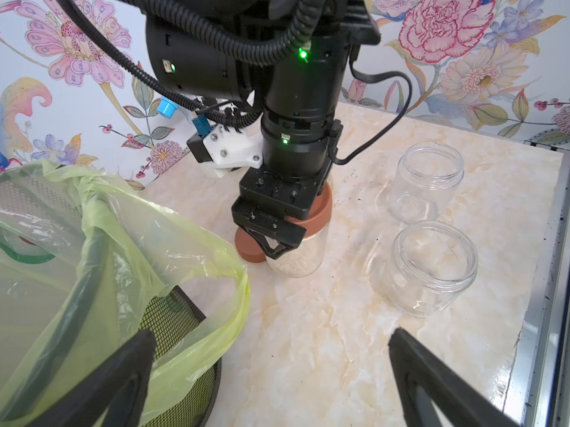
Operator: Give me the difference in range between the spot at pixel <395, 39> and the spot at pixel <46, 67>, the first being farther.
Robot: approximately 20.0cm
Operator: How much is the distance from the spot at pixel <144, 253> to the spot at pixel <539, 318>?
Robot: approximately 46.9cm
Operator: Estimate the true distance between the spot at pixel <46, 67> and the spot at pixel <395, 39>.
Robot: approximately 69.3cm
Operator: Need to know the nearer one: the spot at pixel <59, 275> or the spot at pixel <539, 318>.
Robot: the spot at pixel <59, 275>
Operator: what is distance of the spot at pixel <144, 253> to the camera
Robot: approximately 17.8cm
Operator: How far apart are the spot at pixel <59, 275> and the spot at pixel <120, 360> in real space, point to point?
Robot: approximately 24.6cm
